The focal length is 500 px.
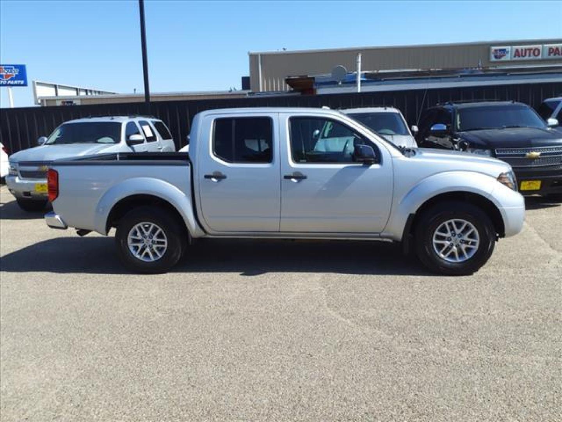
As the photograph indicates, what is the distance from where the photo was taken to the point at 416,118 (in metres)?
14.3

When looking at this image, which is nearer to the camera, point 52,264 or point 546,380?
point 546,380

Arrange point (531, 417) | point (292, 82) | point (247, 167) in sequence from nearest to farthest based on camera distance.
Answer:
point (531, 417) < point (247, 167) < point (292, 82)

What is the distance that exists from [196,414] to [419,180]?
11.4 ft

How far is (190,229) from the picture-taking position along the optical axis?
19.0 ft

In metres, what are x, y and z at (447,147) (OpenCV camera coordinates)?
(3.14, -1.19, 9.38)

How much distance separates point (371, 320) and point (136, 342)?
6.58 ft

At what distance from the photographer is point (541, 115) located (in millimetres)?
12148

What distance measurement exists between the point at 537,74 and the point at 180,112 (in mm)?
11487

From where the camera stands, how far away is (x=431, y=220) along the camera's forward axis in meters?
5.39

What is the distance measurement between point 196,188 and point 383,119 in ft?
17.7

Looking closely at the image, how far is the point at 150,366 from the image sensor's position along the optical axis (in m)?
3.68

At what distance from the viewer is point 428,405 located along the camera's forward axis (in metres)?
3.08

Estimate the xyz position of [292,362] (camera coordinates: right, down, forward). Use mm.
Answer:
(87, 1114, 3660)

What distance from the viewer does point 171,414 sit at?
307cm

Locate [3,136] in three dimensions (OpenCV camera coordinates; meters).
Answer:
(-8.51, -2.29, 15.28)

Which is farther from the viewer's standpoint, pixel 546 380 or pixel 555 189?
pixel 555 189

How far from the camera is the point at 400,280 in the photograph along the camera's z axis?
5.36 metres

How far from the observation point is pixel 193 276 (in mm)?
5777

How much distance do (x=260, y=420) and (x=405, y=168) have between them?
331cm

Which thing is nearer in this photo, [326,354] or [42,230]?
[326,354]

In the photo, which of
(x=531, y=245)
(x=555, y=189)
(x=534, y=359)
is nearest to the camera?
(x=534, y=359)

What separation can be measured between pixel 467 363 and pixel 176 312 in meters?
2.60
